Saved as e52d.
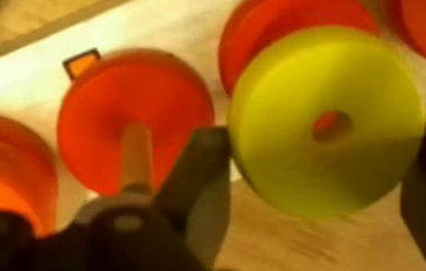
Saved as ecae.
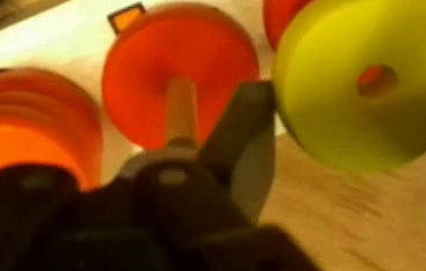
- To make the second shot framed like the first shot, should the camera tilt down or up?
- up
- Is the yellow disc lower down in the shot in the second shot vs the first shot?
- no
